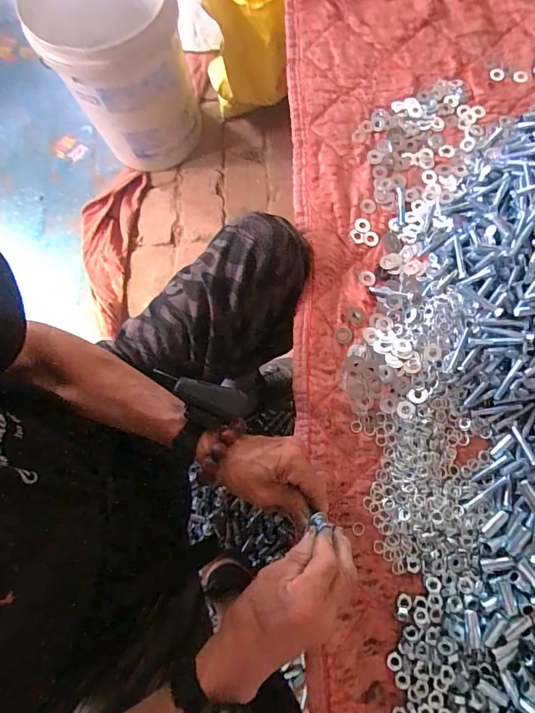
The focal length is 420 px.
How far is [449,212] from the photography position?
1.772 feet

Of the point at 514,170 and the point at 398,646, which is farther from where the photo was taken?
the point at 514,170

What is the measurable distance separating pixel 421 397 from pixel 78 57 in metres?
0.805

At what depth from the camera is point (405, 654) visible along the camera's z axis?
1.428ft

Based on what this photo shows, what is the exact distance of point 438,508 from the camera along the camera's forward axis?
17.87 inches

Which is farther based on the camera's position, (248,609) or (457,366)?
(457,366)

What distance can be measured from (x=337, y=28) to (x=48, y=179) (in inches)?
30.38

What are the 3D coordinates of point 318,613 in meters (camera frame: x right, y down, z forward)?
(0.042, 0.205, 0.330)

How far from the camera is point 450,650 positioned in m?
0.425

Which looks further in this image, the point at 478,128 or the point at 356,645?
the point at 478,128

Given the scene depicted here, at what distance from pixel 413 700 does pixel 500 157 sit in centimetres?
65.4

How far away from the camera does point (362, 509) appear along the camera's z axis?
1.569 feet

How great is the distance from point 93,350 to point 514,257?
473 millimetres

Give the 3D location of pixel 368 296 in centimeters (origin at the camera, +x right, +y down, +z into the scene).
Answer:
(13.1, -7.8, 53.6)

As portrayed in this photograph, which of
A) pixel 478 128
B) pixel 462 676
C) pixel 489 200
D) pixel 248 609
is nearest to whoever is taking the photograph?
pixel 248 609

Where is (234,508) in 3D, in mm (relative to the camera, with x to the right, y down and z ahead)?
(-64, 307, 855)

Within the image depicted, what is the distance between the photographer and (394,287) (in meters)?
0.533

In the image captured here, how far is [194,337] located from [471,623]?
0.436m

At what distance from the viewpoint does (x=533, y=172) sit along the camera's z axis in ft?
1.654

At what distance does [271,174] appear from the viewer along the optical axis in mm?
1065

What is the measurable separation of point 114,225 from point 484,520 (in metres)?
0.977

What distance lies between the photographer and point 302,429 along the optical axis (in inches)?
20.44

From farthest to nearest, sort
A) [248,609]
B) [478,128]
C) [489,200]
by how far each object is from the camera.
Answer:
[478,128] → [489,200] → [248,609]
